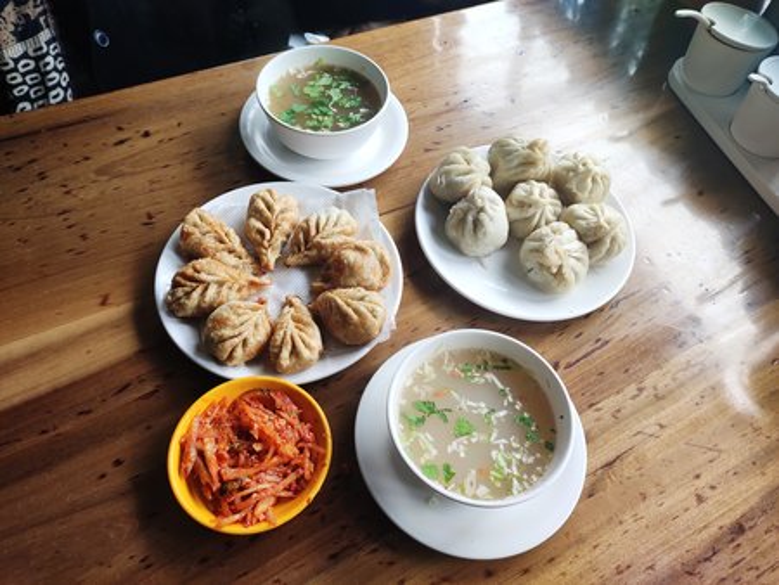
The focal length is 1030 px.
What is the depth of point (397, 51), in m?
1.103
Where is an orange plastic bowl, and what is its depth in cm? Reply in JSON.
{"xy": [283, 506], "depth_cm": 73.2}
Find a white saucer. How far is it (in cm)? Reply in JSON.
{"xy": [447, 513], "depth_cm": 75.3}
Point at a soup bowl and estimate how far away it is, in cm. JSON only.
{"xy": [457, 431], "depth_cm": 76.4}
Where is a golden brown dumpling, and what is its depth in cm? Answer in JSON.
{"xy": [208, 288], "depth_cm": 82.7}
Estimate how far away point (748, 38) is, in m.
1.013
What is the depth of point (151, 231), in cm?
91.5
